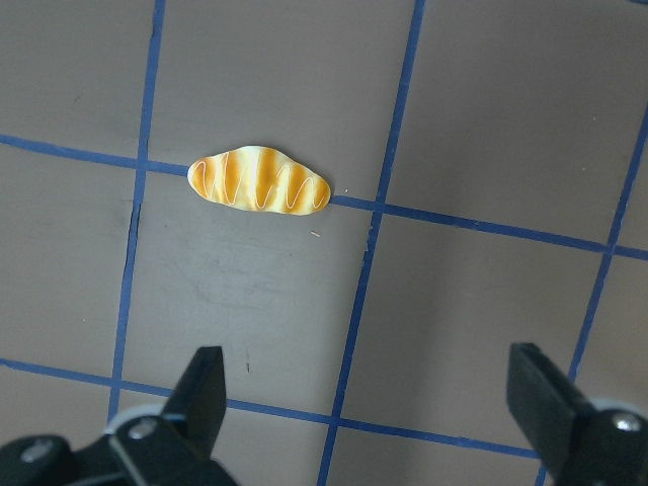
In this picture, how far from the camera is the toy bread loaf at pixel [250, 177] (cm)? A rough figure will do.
43 centimeters

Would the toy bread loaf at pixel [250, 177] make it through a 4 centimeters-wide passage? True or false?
False

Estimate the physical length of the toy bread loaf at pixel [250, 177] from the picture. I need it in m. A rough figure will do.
0.13 meters

